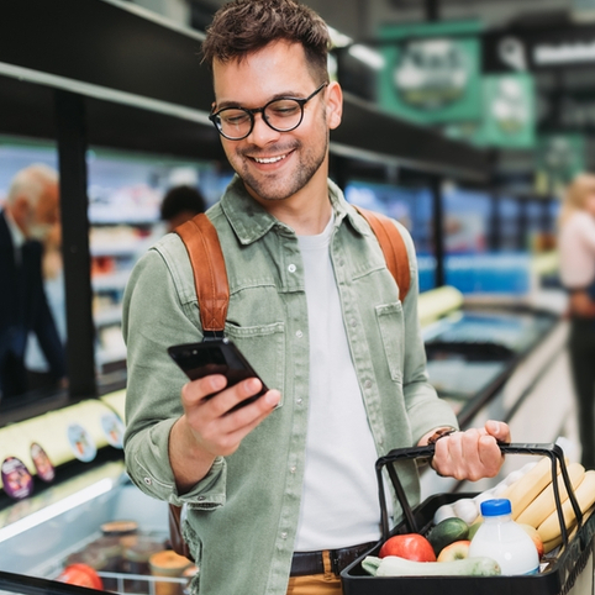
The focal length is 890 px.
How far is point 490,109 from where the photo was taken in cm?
934

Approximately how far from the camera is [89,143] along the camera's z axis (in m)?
5.31

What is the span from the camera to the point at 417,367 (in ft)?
6.55

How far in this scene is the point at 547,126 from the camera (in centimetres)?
1736

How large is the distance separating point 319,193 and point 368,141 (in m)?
3.29

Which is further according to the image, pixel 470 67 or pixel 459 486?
pixel 470 67

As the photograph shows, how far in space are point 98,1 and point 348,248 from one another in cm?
119

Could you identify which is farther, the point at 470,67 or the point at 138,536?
the point at 470,67

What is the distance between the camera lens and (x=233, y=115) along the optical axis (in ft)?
5.32

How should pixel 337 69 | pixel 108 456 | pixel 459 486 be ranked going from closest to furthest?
pixel 108 456 → pixel 459 486 → pixel 337 69

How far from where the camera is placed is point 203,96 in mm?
3043

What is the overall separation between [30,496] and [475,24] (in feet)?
21.0

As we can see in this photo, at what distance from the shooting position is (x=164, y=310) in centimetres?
155

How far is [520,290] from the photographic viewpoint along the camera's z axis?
12.6 metres

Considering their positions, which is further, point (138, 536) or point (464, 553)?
point (138, 536)

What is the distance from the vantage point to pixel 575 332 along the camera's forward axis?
6062 millimetres

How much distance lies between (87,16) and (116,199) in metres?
4.81

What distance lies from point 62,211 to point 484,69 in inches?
204

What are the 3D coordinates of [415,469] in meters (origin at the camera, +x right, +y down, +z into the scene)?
(0.25, 0.37, 1.87)

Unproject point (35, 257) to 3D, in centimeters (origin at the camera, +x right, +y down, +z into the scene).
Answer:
(-153, -23, 522)

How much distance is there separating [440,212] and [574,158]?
10064mm

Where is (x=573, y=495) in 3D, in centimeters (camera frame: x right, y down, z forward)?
(49, 35, 156)

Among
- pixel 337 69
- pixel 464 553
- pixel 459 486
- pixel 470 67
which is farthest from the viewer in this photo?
pixel 470 67
